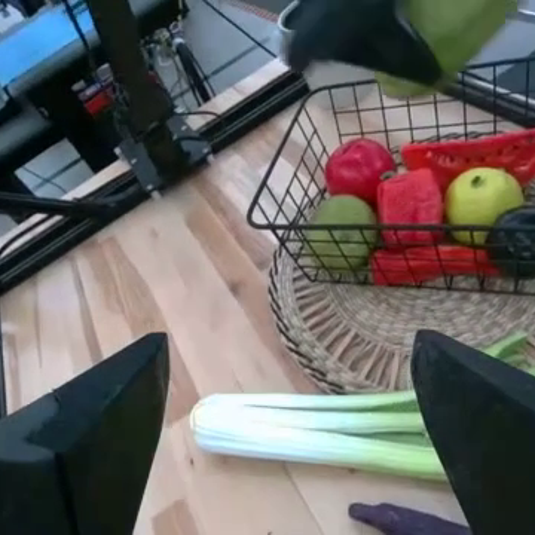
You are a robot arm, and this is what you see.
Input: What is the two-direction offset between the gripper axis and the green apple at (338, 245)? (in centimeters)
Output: 8.3 cm right and 9.5 cm down
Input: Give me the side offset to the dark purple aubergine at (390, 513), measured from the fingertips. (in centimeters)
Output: 9.7 cm right
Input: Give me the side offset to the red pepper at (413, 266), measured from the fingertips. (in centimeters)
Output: 15.3 cm right
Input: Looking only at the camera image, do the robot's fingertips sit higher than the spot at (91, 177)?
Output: no
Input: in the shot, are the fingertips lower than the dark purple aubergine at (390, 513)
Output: no
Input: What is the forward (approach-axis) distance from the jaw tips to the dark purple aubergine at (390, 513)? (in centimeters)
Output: 17.6 cm
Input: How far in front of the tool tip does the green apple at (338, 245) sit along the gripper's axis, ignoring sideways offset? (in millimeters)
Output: 374 mm
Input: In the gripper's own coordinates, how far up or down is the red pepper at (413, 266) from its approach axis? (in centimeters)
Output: 10.7 cm down
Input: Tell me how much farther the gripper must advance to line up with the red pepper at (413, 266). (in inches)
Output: 13.6 in
